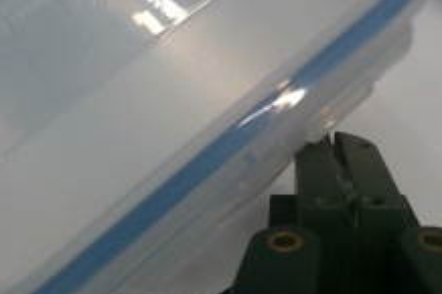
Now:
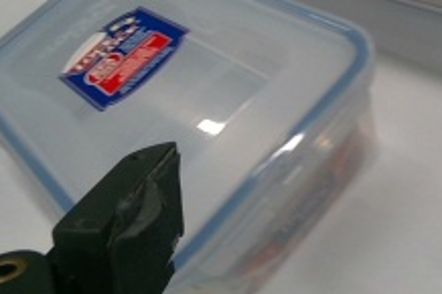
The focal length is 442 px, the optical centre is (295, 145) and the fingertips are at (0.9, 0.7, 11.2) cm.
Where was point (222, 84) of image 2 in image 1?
out of view
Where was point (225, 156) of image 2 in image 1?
[159, 92]
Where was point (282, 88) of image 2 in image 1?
out of view
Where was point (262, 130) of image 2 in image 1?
[232, 61]
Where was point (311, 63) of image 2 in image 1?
out of view
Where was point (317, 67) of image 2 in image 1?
out of view
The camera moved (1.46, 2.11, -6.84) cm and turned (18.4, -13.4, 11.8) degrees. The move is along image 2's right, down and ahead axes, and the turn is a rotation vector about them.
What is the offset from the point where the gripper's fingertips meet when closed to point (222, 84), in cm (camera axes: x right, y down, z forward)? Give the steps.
In image 1: out of view, so can't triangulate
Estimated depth ≈ 16.8 cm
Right of the camera = (x − centre x) × depth / focal length = (222 − 295) × 16.8 / 442 = -2.8 cm
Down from the camera = (y − centre y) × depth / focal length = (84 − 145) × 16.8 / 442 = -2.3 cm
Offset = (right, down, depth) − fingertips = (-2.8, -2.3, 16.8) − (0.9, 0.7, 11.2) = (-3.7, -3.0, 5.6) cm
Between the fingers? no
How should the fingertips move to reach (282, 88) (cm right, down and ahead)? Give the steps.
In image 1: out of view, so can't triangulate
Estimated depth ≈ 16.1 cm
Right of the camera = (x − centre x) × depth / focal length = (282 − 295) × 16.1 / 442 = -0.5 cm
Down from the camera = (y − centre y) × depth / focal length = (88 − 145) × 16.1 / 442 = -2.1 cm
Offset = (right, down, depth) − fingertips = (-0.5, -2.1, 16.1) − (0.9, 0.7, 11.2) = (-1.4, -2.8, 4.9) cm
Between the fingers? no
